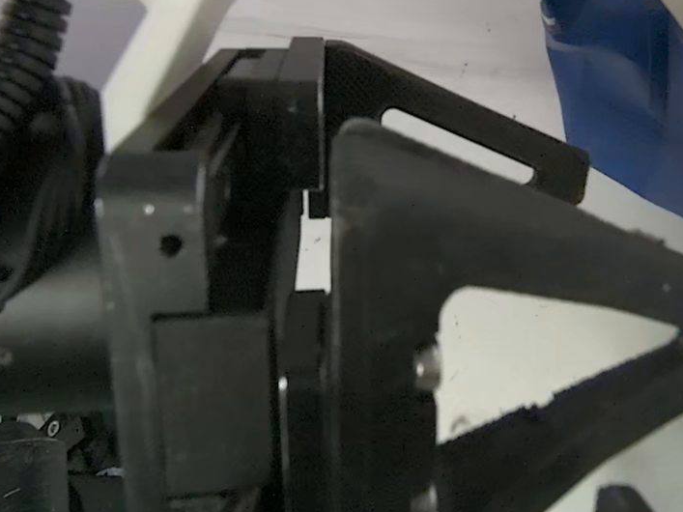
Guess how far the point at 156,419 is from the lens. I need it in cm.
9.5
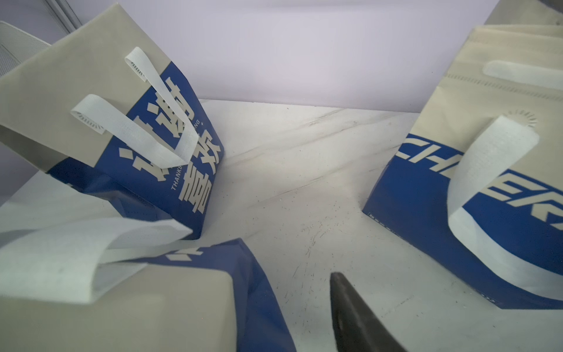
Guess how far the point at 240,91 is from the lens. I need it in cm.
55.9
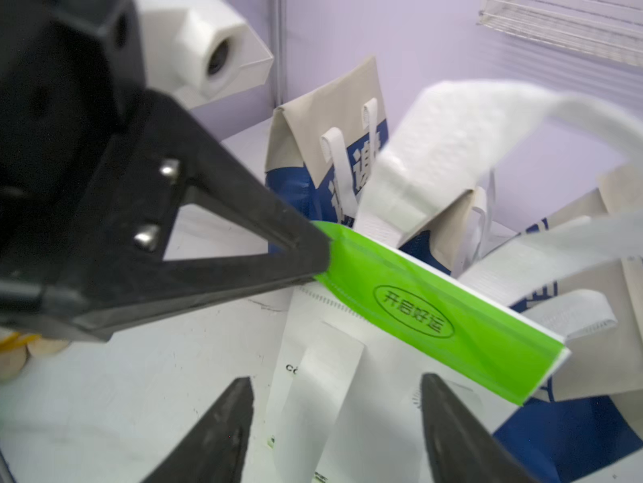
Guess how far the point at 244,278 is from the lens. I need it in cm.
8.8
